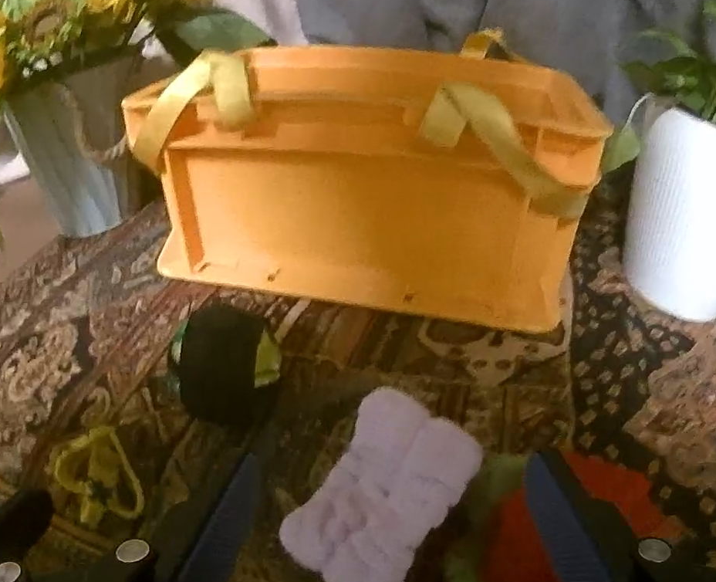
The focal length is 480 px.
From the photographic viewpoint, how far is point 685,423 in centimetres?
23.0

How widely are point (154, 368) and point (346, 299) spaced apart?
0.130 metres

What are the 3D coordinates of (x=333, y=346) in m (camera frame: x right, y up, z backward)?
(-0.015, -0.033, -0.289)

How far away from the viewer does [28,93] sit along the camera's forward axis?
0.290m

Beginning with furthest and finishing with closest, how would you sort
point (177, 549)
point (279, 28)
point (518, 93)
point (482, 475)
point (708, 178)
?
1. point (279, 28)
2. point (518, 93)
3. point (708, 178)
4. point (482, 475)
5. point (177, 549)

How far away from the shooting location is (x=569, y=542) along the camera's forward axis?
3.02 inches

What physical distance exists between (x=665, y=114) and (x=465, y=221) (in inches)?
6.46

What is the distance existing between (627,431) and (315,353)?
19.0 cm

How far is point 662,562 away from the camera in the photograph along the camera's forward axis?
0.060 metres

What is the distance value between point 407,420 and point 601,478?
0.079 meters

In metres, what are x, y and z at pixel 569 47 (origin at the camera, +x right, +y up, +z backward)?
(0.177, 0.215, -0.343)

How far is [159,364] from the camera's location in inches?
10.92

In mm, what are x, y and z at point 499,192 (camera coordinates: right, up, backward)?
(75, 53, -243)

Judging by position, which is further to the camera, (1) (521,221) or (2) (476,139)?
(1) (521,221)

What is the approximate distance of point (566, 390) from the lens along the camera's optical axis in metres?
0.257

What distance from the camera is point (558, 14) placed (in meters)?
0.325

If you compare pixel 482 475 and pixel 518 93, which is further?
pixel 518 93

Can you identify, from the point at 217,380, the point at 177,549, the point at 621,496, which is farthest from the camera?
the point at 217,380

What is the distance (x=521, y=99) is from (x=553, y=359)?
217mm

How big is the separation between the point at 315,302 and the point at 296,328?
28mm

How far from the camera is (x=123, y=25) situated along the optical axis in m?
0.328

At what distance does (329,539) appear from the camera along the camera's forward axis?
0.533ft

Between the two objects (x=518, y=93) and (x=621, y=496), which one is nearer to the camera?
(x=621, y=496)
